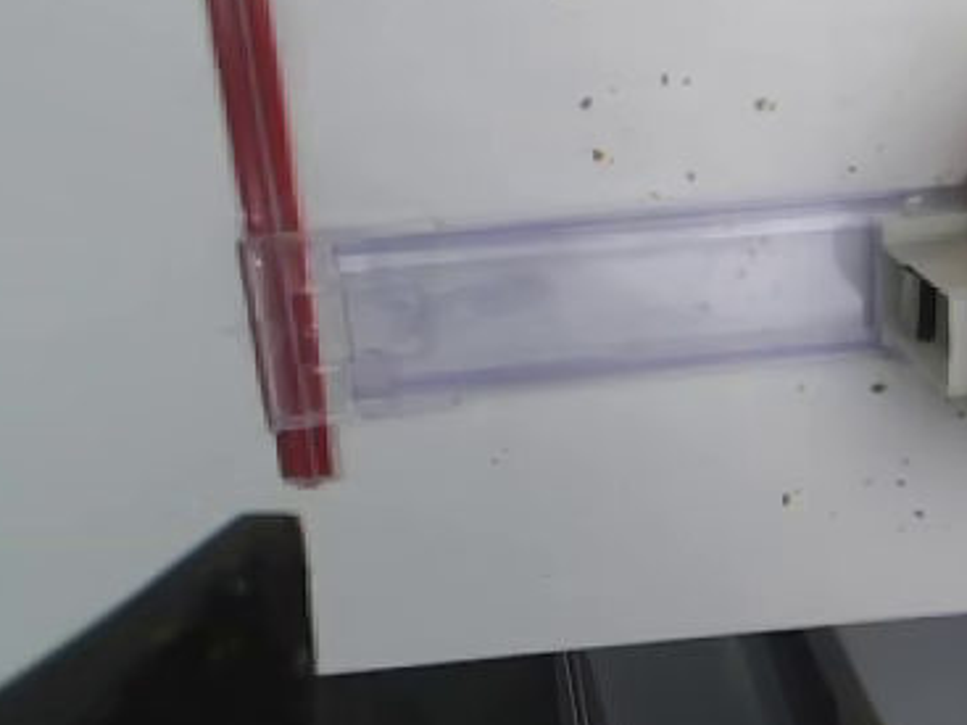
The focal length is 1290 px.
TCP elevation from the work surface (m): 0.138
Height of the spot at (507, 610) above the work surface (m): 0.000
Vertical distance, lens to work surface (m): 0.242
